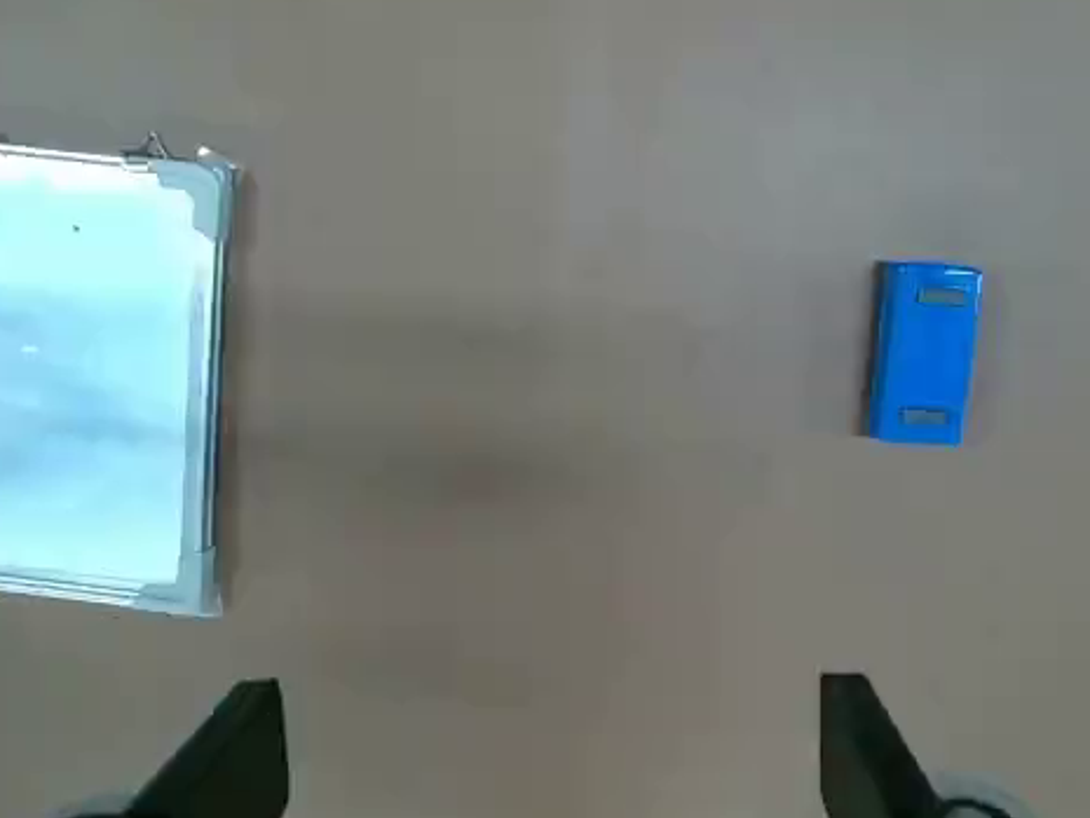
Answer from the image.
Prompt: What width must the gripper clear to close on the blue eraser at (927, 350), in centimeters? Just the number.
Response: 6

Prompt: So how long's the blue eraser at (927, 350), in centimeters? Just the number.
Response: 11

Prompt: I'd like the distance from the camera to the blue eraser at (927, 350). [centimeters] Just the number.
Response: 54

